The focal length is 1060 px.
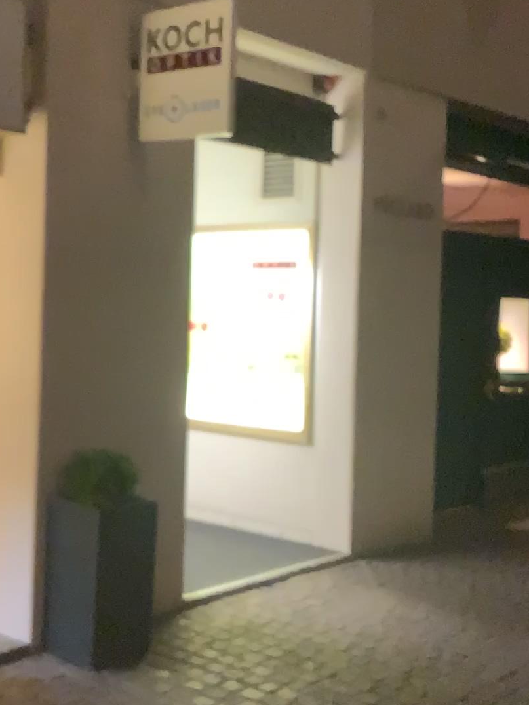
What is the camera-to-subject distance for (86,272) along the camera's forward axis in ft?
16.1

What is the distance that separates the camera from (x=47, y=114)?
4.76 meters

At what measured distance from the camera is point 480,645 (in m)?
5.01

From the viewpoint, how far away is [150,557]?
500 centimetres

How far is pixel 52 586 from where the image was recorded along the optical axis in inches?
190

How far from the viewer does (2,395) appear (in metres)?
4.95

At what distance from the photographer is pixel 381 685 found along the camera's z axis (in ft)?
14.9
